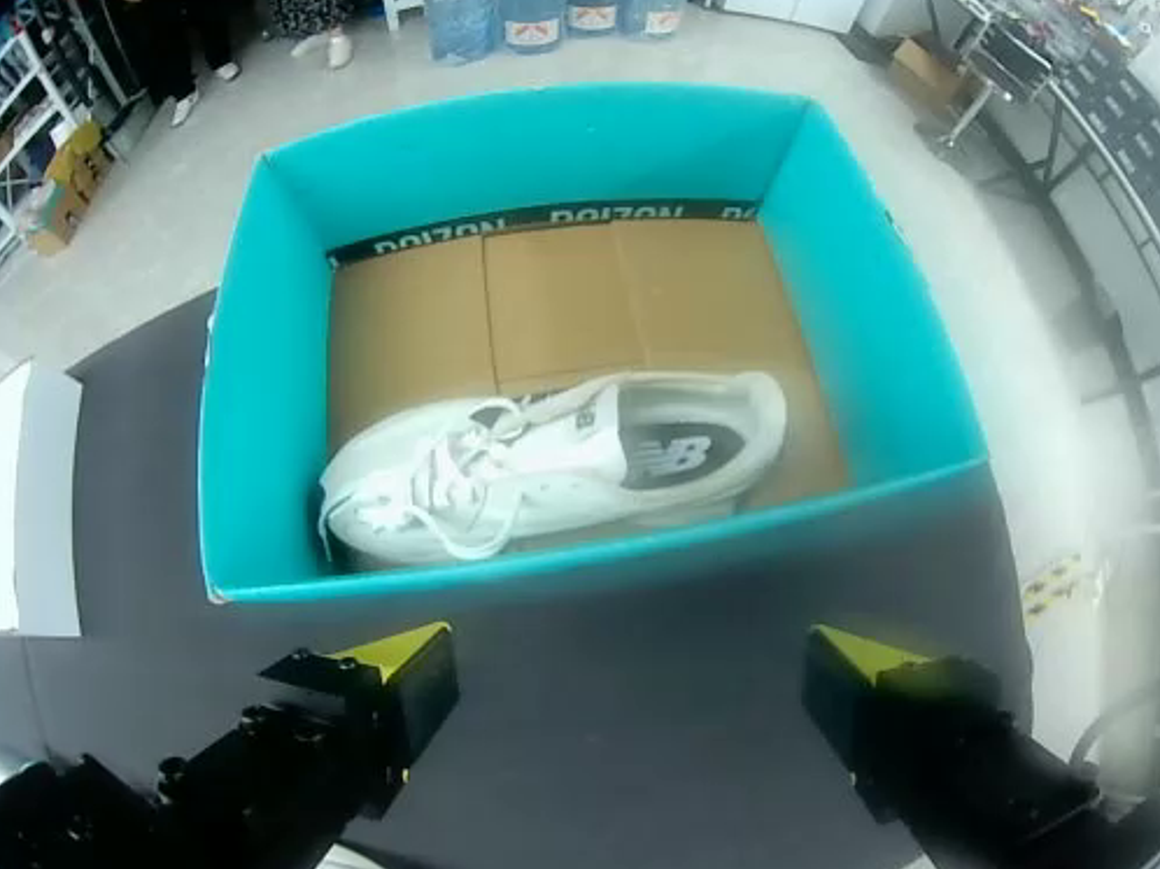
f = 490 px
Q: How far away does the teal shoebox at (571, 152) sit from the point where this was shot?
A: 30.8 cm.
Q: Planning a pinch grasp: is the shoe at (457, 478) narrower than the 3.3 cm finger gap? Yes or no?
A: No.
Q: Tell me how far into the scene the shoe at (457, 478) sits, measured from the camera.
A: 25.4 cm.
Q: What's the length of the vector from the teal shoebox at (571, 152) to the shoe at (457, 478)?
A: 24.4 cm.
